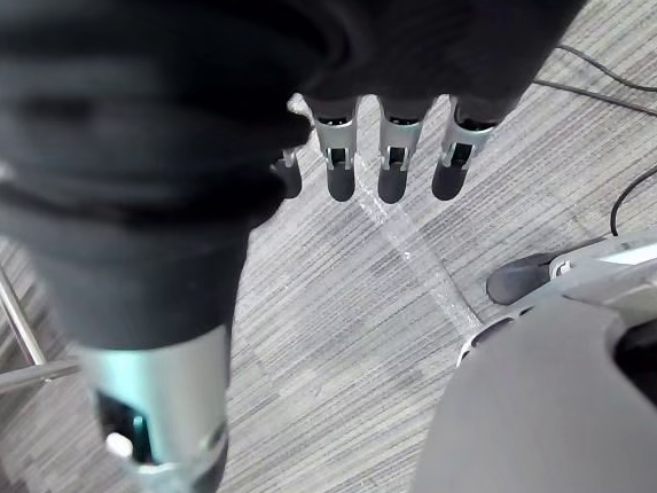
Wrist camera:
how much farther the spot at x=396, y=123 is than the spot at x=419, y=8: 7.0cm
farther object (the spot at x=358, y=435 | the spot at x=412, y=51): the spot at x=358, y=435
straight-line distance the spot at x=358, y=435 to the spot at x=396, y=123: 65.1cm
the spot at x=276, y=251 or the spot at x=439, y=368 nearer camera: the spot at x=439, y=368
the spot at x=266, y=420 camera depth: 72.4cm
